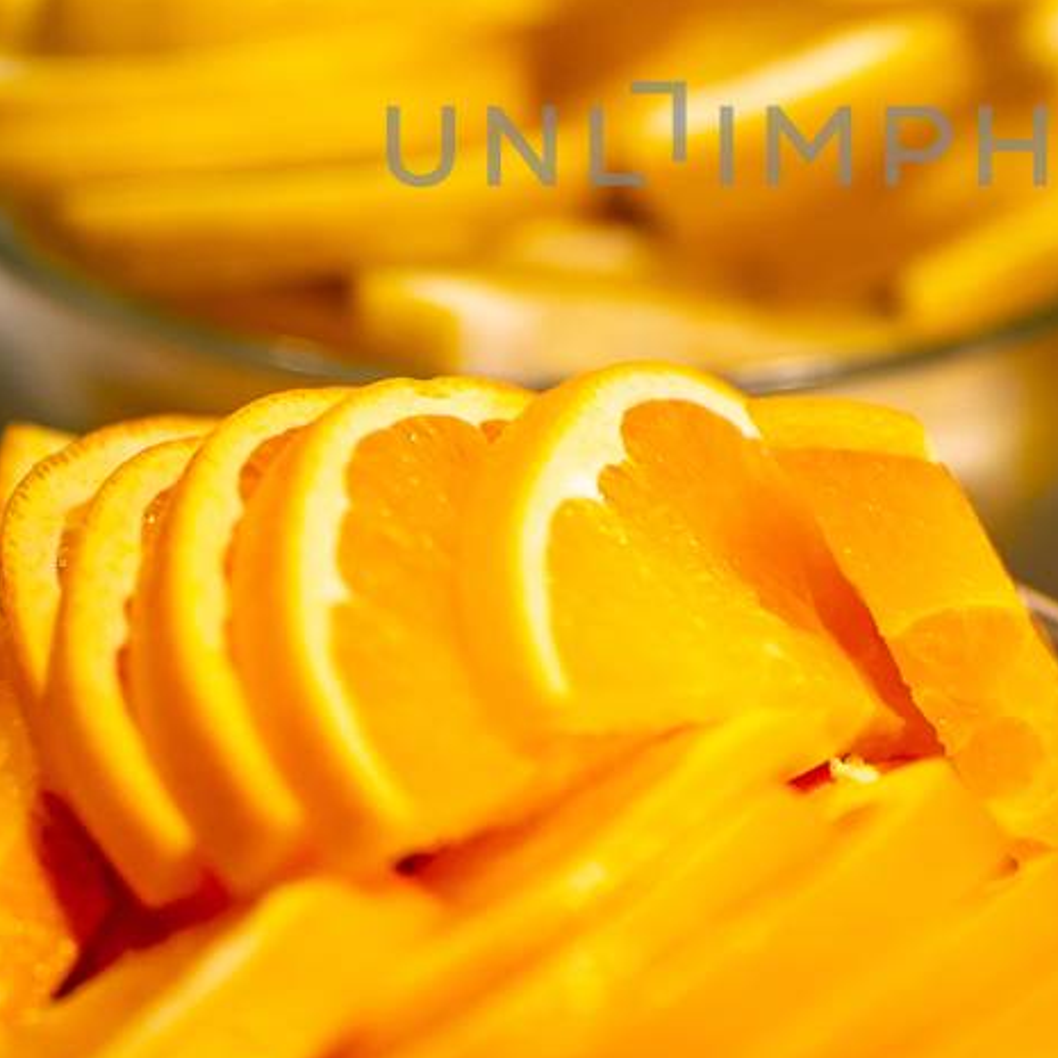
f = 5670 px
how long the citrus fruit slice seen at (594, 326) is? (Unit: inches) 2.7
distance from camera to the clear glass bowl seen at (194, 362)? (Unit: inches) 28.4
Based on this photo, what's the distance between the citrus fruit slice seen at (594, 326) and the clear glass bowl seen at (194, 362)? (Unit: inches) 2.1
